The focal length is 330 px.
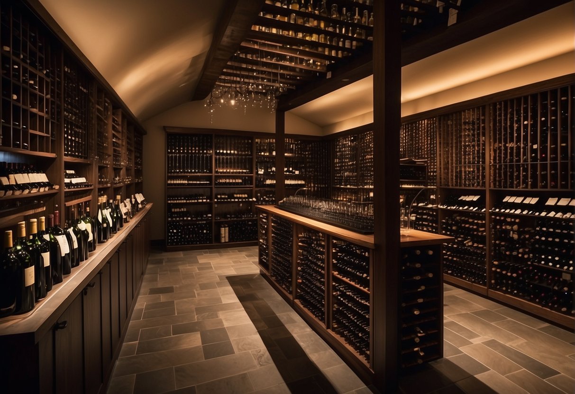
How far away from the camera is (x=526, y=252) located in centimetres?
434

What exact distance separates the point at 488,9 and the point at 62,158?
3.70 metres

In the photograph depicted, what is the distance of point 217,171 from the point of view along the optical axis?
8438 mm

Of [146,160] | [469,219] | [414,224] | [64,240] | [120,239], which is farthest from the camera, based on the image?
[146,160]

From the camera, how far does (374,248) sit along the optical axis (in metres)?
2.73

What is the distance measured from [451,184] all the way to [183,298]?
4.59 meters

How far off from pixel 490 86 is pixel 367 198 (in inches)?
134

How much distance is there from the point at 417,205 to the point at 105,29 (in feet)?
17.6

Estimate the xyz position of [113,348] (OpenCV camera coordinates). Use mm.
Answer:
(-1532, 1338, 2914)

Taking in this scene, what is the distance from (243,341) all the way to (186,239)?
5.00 metres

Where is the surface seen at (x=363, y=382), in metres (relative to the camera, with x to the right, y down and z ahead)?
(0.64, 1.56, 2.77)

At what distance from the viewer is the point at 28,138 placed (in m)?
2.23

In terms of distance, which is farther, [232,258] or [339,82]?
[232,258]

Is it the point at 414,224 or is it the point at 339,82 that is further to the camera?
the point at 414,224

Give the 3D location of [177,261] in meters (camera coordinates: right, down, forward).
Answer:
(-2.26, 1.33, 6.82)

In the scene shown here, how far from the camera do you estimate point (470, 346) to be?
10.8 feet

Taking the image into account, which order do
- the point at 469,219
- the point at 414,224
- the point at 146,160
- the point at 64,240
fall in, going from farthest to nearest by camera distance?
the point at 146,160 → the point at 414,224 → the point at 469,219 → the point at 64,240

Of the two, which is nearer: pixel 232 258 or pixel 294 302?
pixel 294 302

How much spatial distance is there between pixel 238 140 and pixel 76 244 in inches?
261

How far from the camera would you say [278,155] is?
261 inches

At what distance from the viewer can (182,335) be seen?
3.58 meters

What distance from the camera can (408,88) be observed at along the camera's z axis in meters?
6.10

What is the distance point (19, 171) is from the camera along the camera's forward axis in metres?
2.26
